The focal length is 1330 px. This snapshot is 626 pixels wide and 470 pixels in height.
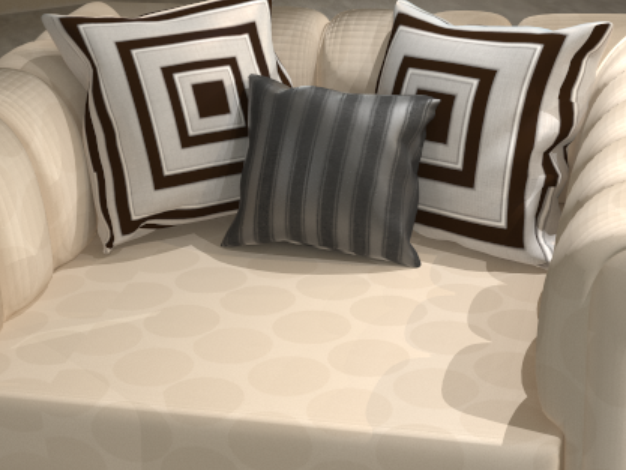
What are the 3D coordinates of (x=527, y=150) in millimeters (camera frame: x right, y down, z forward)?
(224, -88, 1383)

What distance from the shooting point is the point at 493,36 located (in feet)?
4.69

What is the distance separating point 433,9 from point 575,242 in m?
2.76

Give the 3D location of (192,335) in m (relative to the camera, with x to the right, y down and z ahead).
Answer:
(-0.12, 0.10, 1.31)

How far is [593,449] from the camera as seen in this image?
1.12 metres

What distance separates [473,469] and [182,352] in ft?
1.03

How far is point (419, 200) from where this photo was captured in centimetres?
145

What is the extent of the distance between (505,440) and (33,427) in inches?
17.4

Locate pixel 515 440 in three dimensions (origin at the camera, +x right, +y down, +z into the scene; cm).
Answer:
(17, 18, 113)

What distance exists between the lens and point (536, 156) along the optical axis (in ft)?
4.58

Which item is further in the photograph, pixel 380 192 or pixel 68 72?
pixel 68 72

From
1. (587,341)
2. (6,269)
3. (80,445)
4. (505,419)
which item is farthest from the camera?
(6,269)

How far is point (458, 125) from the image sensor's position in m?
1.41

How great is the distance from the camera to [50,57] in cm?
153

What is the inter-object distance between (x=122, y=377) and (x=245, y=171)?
303 millimetres

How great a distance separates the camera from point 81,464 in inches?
49.3

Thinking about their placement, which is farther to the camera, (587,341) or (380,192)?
(380,192)

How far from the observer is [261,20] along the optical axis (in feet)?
5.03

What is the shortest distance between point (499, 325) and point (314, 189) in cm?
25

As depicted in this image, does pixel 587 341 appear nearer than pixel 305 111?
Yes

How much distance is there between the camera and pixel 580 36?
1384mm

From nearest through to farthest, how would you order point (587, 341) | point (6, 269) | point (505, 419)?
point (587, 341) → point (505, 419) → point (6, 269)

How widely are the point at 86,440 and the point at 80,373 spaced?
0.07 m
